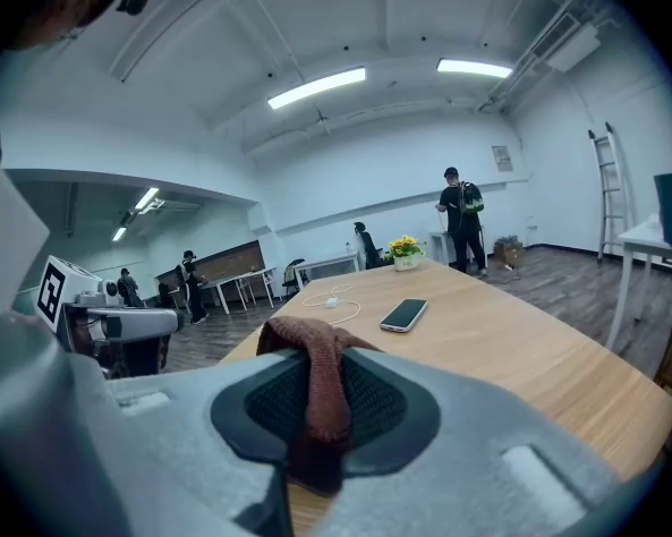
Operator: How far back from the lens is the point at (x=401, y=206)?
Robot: I'd estimate 2.96 m.
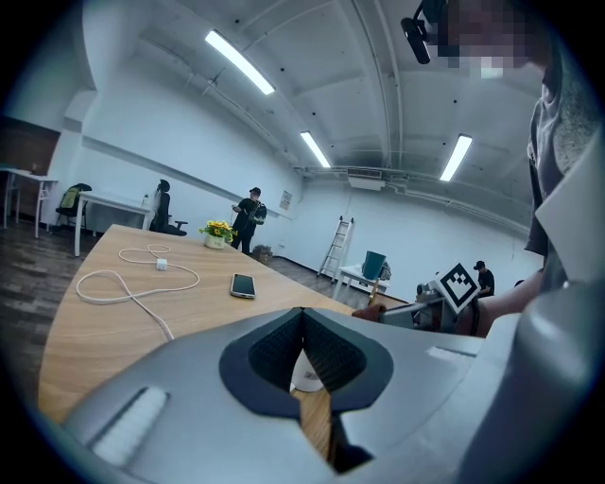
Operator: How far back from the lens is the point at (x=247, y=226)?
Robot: I'd estimate 2.66 m.
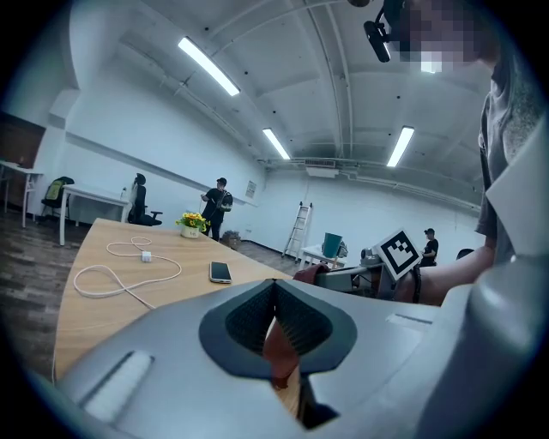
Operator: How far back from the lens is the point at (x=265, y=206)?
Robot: I'd estimate 4.88 m.
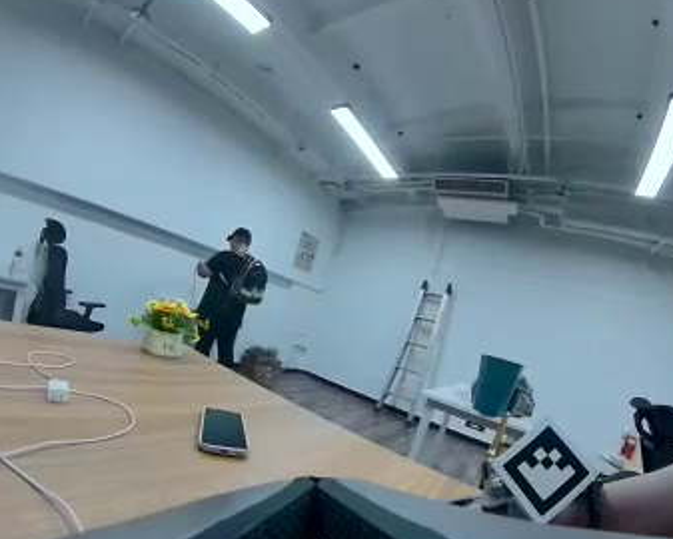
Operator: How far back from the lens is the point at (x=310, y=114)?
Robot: I'd estimate 3.56 m.
